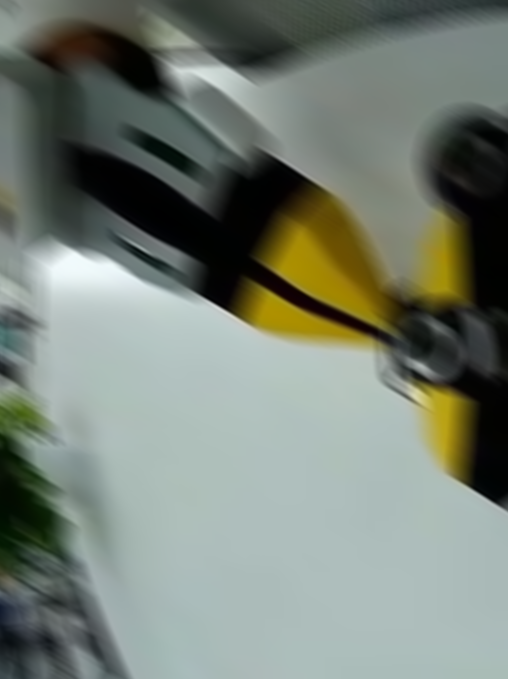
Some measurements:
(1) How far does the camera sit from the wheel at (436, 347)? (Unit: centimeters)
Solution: 13.0 cm
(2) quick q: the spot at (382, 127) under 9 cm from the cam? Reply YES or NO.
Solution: NO
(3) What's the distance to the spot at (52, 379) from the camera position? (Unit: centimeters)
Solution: 112.4 cm
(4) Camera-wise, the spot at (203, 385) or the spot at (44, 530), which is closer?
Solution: the spot at (203, 385)
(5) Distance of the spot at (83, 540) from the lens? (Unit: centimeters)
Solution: 89.3 cm
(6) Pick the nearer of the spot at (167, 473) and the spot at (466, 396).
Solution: the spot at (466, 396)
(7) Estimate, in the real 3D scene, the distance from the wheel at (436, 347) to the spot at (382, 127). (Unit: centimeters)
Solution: 10.1 cm
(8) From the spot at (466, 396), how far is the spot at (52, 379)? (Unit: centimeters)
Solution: 123.7 cm
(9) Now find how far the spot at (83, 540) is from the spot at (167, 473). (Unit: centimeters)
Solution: 74.9 cm
